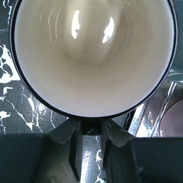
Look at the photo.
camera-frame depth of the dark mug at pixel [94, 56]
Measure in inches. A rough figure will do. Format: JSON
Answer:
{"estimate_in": 6}
